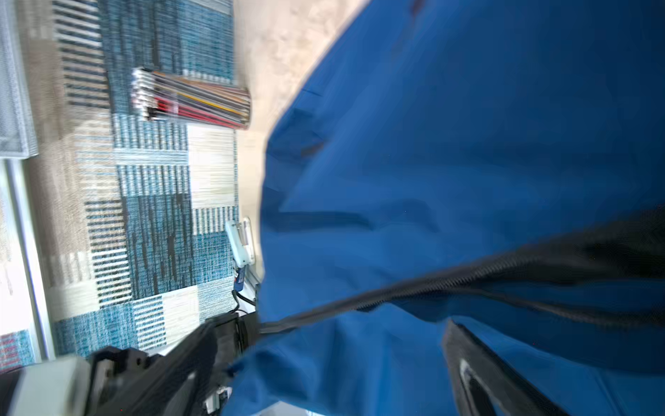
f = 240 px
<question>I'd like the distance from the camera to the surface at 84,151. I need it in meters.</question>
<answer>0.498</answer>
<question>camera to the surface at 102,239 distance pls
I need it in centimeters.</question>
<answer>54.5</answer>
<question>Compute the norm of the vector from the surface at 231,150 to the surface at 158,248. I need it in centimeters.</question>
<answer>30.3</answer>
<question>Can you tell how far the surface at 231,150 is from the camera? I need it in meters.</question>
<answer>0.663</answer>
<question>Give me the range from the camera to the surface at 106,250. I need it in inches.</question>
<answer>21.7</answer>
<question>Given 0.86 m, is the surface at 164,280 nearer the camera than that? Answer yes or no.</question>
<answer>Yes.</answer>
